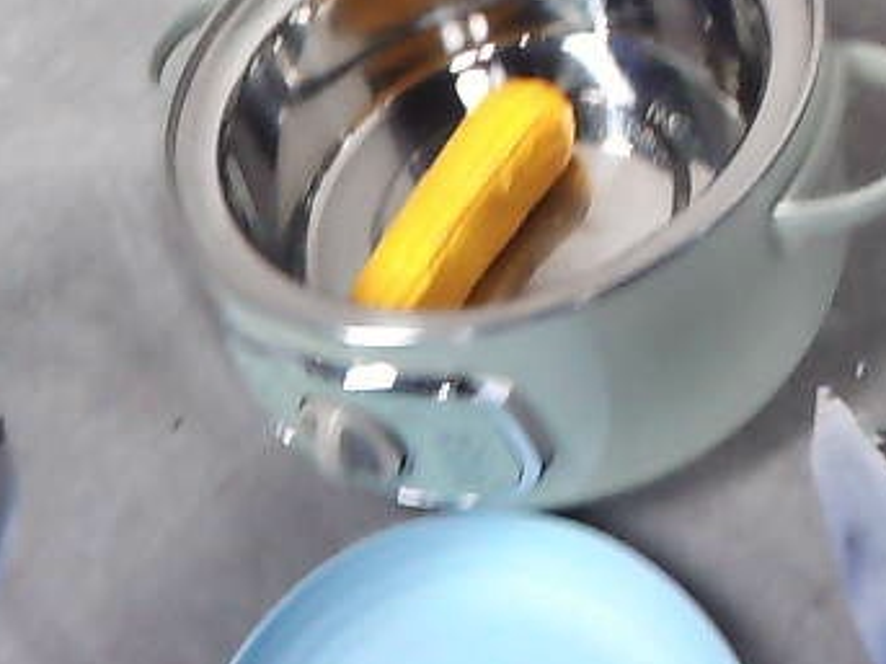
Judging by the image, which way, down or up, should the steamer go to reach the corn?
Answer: up
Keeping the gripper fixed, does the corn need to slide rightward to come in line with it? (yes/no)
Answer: no
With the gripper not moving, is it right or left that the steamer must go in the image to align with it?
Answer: left
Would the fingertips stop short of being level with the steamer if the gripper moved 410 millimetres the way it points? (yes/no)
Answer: no
